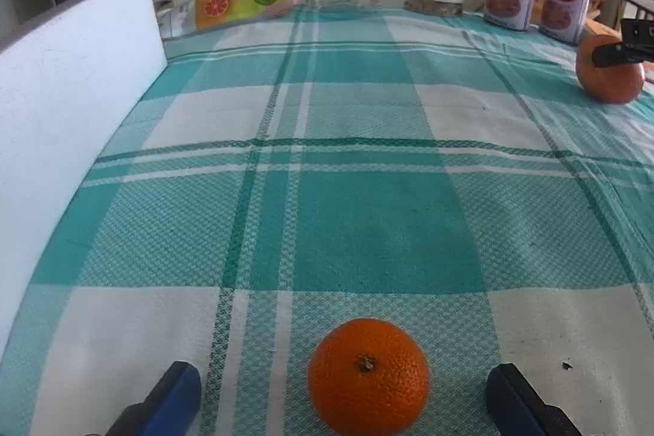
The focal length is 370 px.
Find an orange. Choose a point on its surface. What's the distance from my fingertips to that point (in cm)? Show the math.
Where the fingertips would meet: at (339, 361), depth ≈ 13.1 cm
Orange: at (369, 378), depth ≈ 9.0 cm
Forward = object depth − fingertip depth = 9.0 − 13.1 = -4.1 cm
Right of the fingertips ≈ 0.8 cm
Down from the fingertips ≈ -0.6 cm
Distance = √(forward² + right² + down²) = √((-4.1)² + 0.8² + (-0.6)²) = 4.2 cm
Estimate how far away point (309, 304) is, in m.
0.130
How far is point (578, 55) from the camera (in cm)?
24.0
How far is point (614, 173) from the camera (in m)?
0.180
